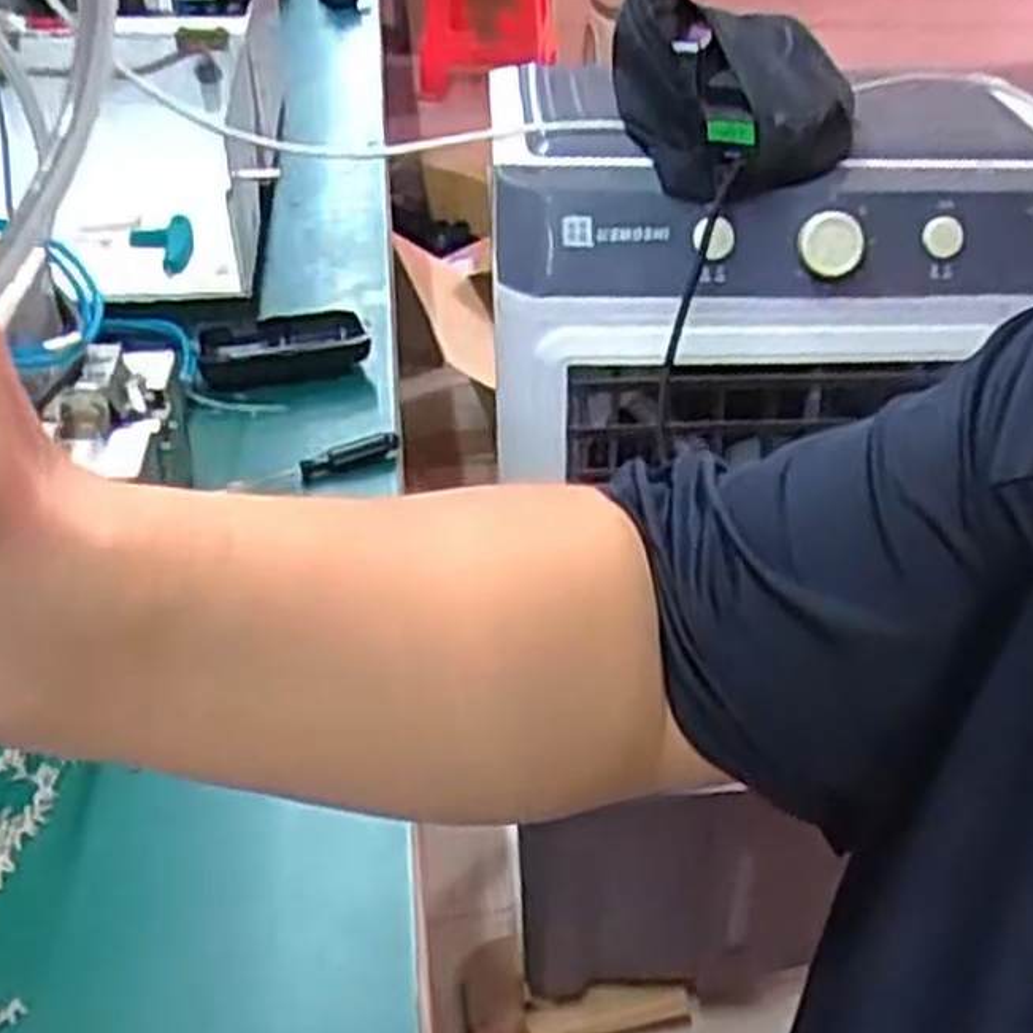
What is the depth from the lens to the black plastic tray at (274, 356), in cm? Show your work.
Edges: (198, 361), (371, 338)
Physical span parallel to the image plane ≈ 11.7 cm
Span in pixels = sqrt((371 - 198)^2 + (361 - 338)^2) = 175 px
Focal length ≈ 1230 px
Depth = focal length * physical span / span in pixels = 1230 * 11.7 / 175 = 82.2 cm
